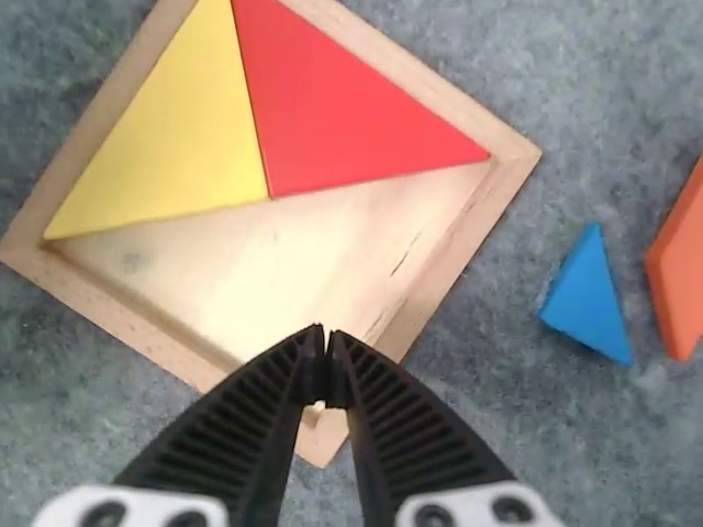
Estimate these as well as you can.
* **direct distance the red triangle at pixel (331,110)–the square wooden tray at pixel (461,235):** 0.055 m
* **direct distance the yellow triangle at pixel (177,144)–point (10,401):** 0.099 m
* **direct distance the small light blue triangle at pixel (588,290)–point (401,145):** 0.074 m
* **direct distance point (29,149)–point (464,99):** 0.137 m
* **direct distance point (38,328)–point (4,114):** 0.068 m
